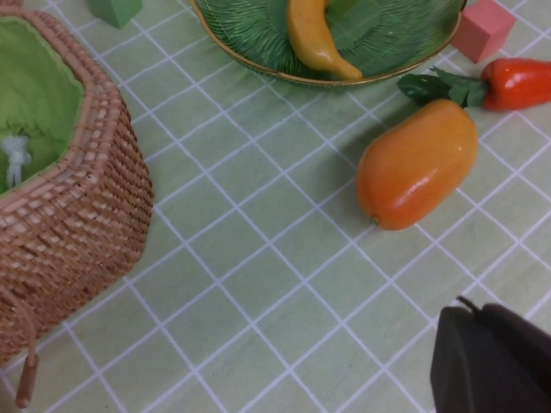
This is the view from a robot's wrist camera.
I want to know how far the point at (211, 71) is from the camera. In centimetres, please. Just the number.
47.5

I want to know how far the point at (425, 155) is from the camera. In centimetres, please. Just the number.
36.9

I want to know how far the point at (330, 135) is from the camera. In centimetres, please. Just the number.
44.3

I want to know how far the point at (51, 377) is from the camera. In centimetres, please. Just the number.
33.4

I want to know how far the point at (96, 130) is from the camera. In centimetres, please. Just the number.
28.1

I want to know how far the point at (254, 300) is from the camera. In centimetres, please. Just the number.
36.6

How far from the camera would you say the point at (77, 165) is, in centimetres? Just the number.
27.0

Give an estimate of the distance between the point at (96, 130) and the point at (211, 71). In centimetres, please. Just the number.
21.4

